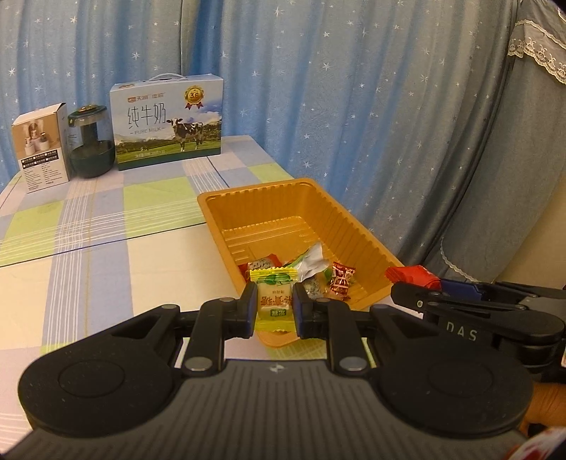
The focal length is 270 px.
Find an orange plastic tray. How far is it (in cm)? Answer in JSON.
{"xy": [357, 226], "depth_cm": 38.6}
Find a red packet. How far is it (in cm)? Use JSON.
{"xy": [410, 274], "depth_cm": 18.8}
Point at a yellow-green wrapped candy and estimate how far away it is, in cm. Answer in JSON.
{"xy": [273, 297], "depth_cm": 14.4}
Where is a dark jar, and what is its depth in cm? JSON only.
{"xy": [90, 141], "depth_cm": 49.2}
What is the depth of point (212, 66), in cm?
71.3
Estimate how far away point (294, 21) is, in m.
0.64
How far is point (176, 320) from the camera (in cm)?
8.8
